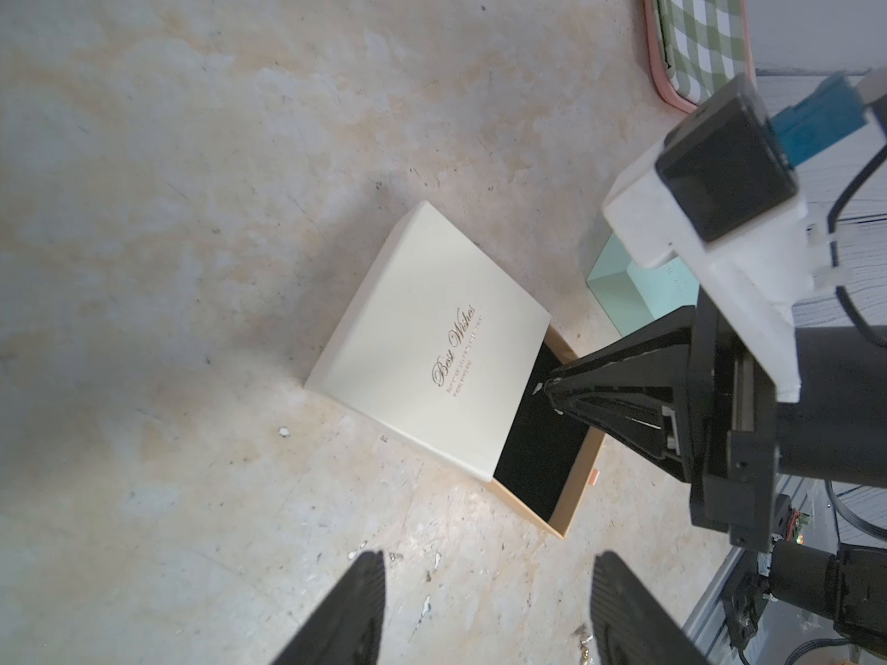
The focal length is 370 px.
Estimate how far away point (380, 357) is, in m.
0.15
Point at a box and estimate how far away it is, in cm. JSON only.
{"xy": [441, 352], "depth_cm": 16.6}
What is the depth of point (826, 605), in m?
0.37
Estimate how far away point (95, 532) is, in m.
0.13
